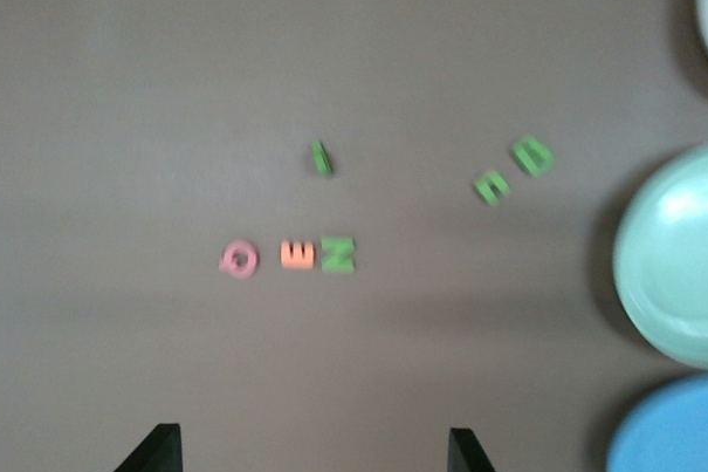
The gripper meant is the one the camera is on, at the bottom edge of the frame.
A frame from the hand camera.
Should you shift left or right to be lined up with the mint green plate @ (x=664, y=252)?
right
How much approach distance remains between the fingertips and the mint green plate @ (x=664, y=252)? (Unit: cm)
26.6
